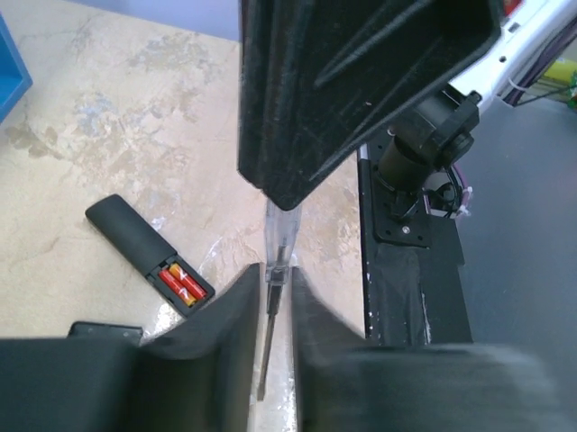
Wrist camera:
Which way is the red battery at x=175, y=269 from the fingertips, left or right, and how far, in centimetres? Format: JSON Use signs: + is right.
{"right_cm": -10.4}
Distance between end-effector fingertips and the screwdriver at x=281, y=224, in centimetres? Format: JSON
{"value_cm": 3.3}
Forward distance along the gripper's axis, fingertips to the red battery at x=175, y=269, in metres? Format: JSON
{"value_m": 0.106}
